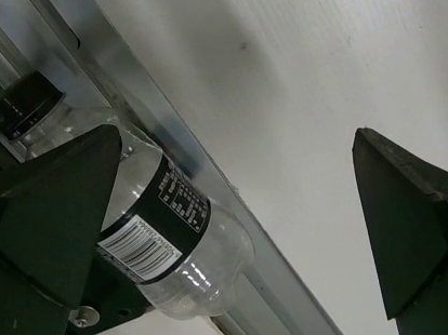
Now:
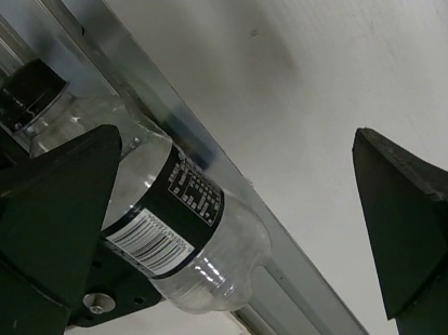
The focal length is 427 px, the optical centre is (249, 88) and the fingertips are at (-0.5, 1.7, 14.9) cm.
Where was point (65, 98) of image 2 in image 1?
[61, 109]
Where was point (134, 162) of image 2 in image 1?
[128, 170]
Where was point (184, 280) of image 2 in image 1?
[171, 286]
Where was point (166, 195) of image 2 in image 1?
[156, 202]
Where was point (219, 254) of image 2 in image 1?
[205, 260]
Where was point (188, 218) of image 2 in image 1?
[177, 225]
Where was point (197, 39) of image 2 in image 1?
[190, 52]
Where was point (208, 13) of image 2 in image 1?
[201, 27]
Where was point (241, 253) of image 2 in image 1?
[226, 260]
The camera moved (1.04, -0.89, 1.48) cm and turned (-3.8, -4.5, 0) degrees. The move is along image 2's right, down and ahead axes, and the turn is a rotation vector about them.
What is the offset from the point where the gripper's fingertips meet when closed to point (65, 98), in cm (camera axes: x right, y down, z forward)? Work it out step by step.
In image 1: (61, 109)
Lens distortion: small
Corrected for the turn = (61, 109) rotated by (3.8, 4.5, 0) degrees = (100, 80)
Disparity in x = 100 - 65 = 35 px
Pixels from centre = 100 - 249 = -149 px
Depth = (focal length * move right - pixels from centre * move ahead) / disparity = (427 * 1.04 - (-149) * 1.48) / 35 = (444.08 - (-220.52)) / 35 = 664.6 / 35 = 19.0 cm
Right of the camera = (x - centre x) * depth / focal length = (65 - 249) * 19.0 / 427 = -8.2 cm
Down from the camera = (y - centre y) * depth / focal length = (98 - 88) * 19.0 / 427 = 0.4 cm
From the fingertips = (right, down, depth) - fingertips = (-8.2, 0.4, 19.0) - (-0.5, 1.7, 14.9) = (-7.7, -1.3, 4.1) cm
Would the fingertips close on that exact spot? no
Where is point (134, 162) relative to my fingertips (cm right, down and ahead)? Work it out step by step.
In image 1: (128, 170)
Lens distortion: small
Corrected for the turn = (128, 170) rotated by (3.8, 4.5, 0) degrees = (165, 140)
Disparity in x = 165 - 134 = 31 px
Pixels from centre = 165 - 249 = -84 px
Depth = (focal length * move right - pixels from centre * move ahead) / disparity = (427 * 1.04 - (-84) * 1.48) / 31 = (444.08 - (-124.32)) / 31 = 568.4 / 31 = 18.3 cm
Right of the camera = (x - centre x) * depth / focal length = (134 - 249) * 18.3 / 427 = -4.9 cm
Down from the camera = (y - centre y) * depth / focal length = (162 - 88) * 18.3 / 427 = 3.2 cm
From the fingertips = (right, down, depth) - fingertips = (-4.9, 3.2, 18.3) - (-0.5, 1.7, 14.9) = (-4.4, 1.5, 3.4) cm
Would the fingertips close on that exact spot? no
